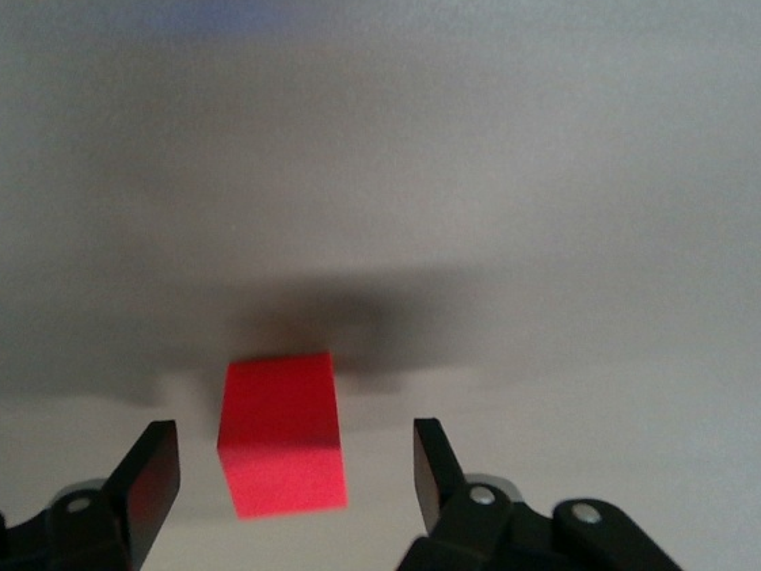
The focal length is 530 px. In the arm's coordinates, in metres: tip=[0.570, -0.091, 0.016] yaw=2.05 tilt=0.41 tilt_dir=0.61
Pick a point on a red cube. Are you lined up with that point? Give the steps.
Red cube: at (282, 434)
Going straight down, the gripper lands at: (295, 438)
Gap right in the picture ~ -0.003 m
Gap up in the picture ~ 0.016 m
Picture right, in the arm's axes = (cos(yaw), sin(yaw)) = (cos(2.05), sin(2.05)) = (-0.461, 0.887)
Picture up, in the arm's axes = (-sin(yaw), cos(yaw)) = (-0.887, -0.461)
Move = gap right * picture right + gap up * picture up = -0.003 * (-0.461, 0.887) + 0.016 * (-0.887, -0.461) = (-0.013, -0.010) m
New position = tip + move = (0.570, -0.091) + (-0.013, -0.010) = (0.557, -0.101) m
Distance to move = sqrt((-0.013)**2 + (-0.010)**2) = 0.016 m
Lined up (within 0.02 m)? 0.016 < 0.02, so yes
